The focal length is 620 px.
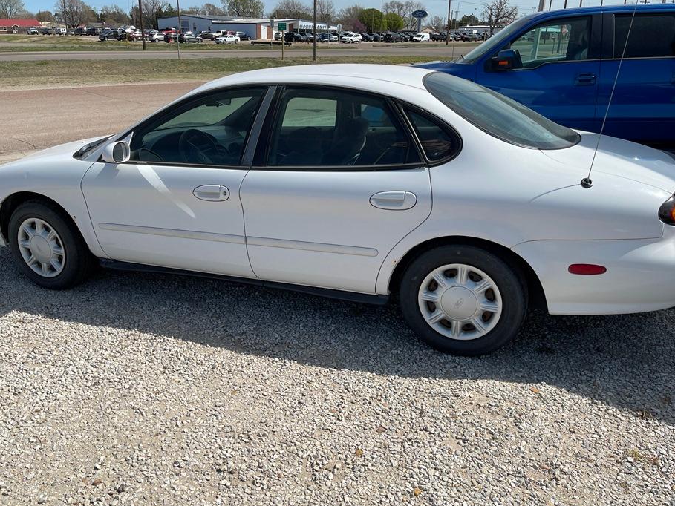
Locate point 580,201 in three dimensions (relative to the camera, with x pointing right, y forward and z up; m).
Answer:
(1.22, 3.14, 0.26)

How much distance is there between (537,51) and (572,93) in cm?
71

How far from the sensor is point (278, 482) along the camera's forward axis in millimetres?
2632

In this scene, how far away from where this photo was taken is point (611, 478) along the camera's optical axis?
2.63 metres

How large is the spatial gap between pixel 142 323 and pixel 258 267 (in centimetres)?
87

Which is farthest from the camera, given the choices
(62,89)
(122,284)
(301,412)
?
(62,89)

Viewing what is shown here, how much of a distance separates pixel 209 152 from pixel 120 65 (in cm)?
2600

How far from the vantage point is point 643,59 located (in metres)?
6.61

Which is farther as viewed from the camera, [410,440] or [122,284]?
[122,284]

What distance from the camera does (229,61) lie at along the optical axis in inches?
1239

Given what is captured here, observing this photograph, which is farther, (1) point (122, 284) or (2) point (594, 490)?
(1) point (122, 284)

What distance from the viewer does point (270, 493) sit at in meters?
2.57

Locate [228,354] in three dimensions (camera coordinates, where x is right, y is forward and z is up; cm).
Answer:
(-64, 365, -59)

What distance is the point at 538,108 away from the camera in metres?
6.94

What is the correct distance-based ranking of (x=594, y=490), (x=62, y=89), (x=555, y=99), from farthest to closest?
(x=62, y=89) → (x=555, y=99) → (x=594, y=490)

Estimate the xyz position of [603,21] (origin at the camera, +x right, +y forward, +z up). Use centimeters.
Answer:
(291, 680, 254)

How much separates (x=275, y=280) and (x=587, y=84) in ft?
15.3

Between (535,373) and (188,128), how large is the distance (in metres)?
2.67

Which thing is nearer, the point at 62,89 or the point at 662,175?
the point at 662,175

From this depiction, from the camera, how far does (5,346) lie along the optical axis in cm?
375

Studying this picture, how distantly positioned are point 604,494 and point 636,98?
207 inches

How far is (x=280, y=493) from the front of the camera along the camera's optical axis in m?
2.57

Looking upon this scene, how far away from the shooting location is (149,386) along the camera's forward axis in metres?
3.33
